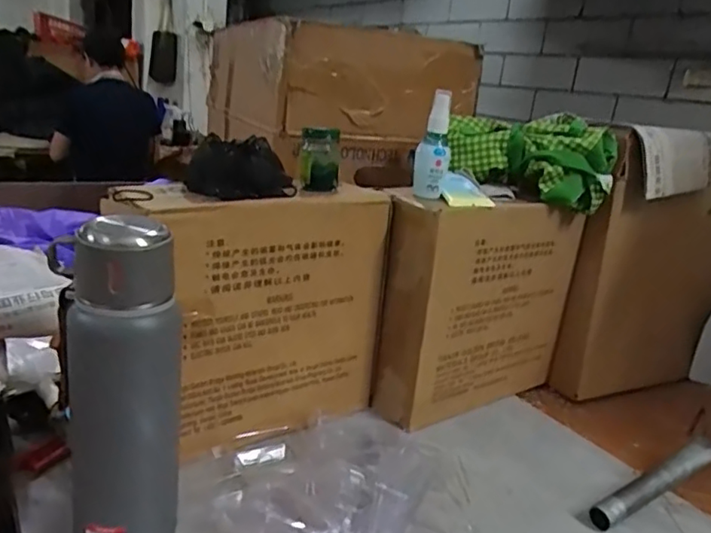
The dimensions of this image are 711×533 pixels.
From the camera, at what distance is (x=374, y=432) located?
648mm

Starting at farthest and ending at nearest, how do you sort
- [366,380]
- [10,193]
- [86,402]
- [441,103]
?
1. [10,193]
2. [366,380]
3. [441,103]
4. [86,402]

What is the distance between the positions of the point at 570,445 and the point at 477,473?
0.15 m

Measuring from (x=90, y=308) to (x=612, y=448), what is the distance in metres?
0.65

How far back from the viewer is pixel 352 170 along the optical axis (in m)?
0.89

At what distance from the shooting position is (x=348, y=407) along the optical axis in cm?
72.6

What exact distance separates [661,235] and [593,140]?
0.707 feet

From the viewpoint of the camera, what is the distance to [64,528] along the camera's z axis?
52.2cm

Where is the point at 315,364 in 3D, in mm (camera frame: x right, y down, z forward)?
(-46, 113, 683)

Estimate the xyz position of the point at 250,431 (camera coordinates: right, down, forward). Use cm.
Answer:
(-11.5, 18.1, 65.0)

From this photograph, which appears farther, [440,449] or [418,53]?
[418,53]

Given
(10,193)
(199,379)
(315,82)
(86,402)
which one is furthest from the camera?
(10,193)

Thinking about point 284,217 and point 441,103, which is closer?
point 284,217

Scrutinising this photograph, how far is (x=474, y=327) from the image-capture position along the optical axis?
0.73 meters

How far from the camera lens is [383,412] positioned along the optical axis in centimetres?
73.7

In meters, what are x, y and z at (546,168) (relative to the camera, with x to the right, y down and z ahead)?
(0.234, -0.120, 0.727)

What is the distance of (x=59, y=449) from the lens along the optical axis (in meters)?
0.60

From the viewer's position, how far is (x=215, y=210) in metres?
0.56

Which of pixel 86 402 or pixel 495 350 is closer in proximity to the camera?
pixel 86 402

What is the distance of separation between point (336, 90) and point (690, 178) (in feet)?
1.64

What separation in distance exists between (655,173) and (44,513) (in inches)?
30.65

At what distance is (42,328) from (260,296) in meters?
0.20

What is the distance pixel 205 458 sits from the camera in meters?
0.62
